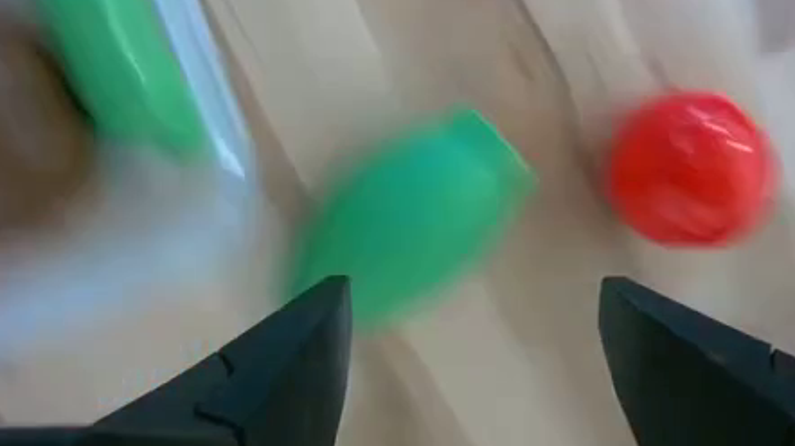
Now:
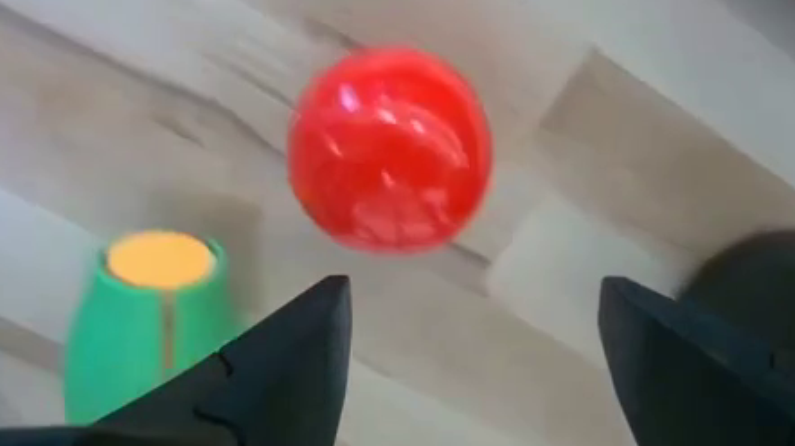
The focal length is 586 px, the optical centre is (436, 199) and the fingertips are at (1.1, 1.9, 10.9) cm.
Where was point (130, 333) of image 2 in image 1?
[473, 172]
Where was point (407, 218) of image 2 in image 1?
[702, 218]
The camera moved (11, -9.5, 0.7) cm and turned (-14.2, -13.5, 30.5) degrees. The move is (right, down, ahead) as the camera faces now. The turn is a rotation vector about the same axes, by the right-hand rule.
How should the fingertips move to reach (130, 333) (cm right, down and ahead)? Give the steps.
In image 1: (473, 172)
Lens distortion: small
With the camera's turn undone = (473, 172) rotated by (14.2, 13.5, -30.5) degrees = (554, -31)
Shift in x = 554 - 130 = 424 px
Pixels from centre = 554 - 436 = 118 px
Depth = (focal length · move right - pixels from centre · move ahead) / shift = (586 · 11 - 118 · 0.7) / 424 = (6446 - 82.6) / 424 = 6363.4 / 424 = 15.0 cm
Right of the camera = (x - centre x) · depth / focal length = (130 - 436) · 15.0 / 586 = -7.8 cm
Down from the camera = (y - centre y) · depth / focal length = (333 - 199) · 15.0 / 586 = 3.4 cm
From the fingertips = (right, down, depth) - fingertips = (-7.8, 3.4, 15.0) - (1.1, 1.9, 10.9) = (-8.9, 1.5, 4.1) cm
Between the fingers? no
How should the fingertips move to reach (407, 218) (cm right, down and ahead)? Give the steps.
In image 1: (702, 218)
Lens distortion: small
With the camera's turn undone = (702, 218) rotated by (14.2, 13.5, -30.5) degrees = (831, -143)
Shift in x = 831 - 407 = 424 px
Pixels from centre = 831 - 436 = 395 px
Depth = (focal length · move right - pixels from centre · move ahead) / shift = (586 · 11 - 395 · 0.7) / 424 = (6446 - 276.5) / 424 = 6169.5 / 424 = 14.6 cm
Right of the camera = (x - centre x) · depth / focal length = (407 - 436) · 14.6 / 586 = -0.7 cm
Down from the camera = (y - centre y) · depth / focal length = (218 - 199) · 14.6 / 586 = 0.5 cm
From the fingertips = (right, down, depth) - fingertips = (-0.7, 0.5, 14.6) - (1.1, 1.9, 10.9) = (-1.8, -1.4, 3.7) cm
Between the fingers? no
